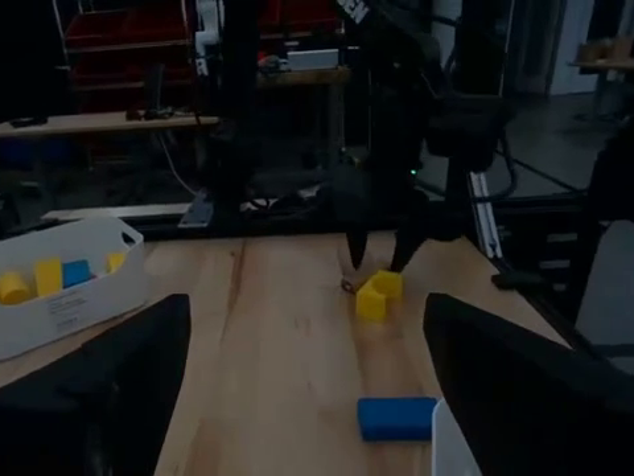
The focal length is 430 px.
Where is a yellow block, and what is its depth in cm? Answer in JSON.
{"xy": [49, 266], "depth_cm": 52.8}
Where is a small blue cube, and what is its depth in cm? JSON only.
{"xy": [395, 418], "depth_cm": 31.5}
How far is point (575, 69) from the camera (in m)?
4.951
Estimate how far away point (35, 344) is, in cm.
44.8
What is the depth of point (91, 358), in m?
0.070
